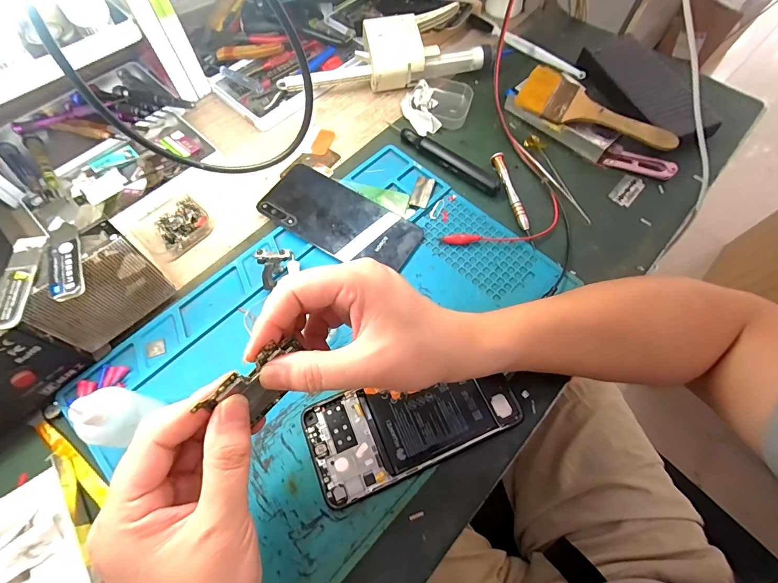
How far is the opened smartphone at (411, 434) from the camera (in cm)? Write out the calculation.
Edges: (314, 466), (503, 375)
True size parallel to the image plane ≈ 16.1 cm
Size in the image = sqrt((503 - 314)^2 + (466 - 375)^2) = 210 px
Focal length ≈ 380 px
Depth = focal length * true size / size in the image = 380 * 16.1 / 210 = 29.1 cm
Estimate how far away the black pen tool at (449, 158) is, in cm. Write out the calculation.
Edges: (401, 130), (499, 191)
True size parallel to the image plane ≈ 12.3 cm
Size in the image = sqrt((499 - 401)^2 + (191 - 130)^2) = 115 px
Depth = focal length * true size / size in the image = 380 * 12.3 / 115 = 40.6 cm
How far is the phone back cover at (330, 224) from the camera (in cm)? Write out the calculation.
Edges: (274, 186), (408, 259)
True size parallel to the image plane ≈ 15.0 cm
Size in the image = sqrt((408 - 274)^2 + (259 - 186)^2) = 153 px
Depth = focal length * true size / size in the image = 380 * 15.0 / 153 = 37.3 cm
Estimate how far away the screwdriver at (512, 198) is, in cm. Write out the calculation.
Edges: (495, 153), (527, 235)
True size parallel to the image plane ≈ 8.9 cm
Size in the image = sqrt((527 - 495)^2 + (235 - 153)^2) = 88 px
Depth = focal length * true size / size in the image = 380 * 8.9 / 88 = 38.4 cm
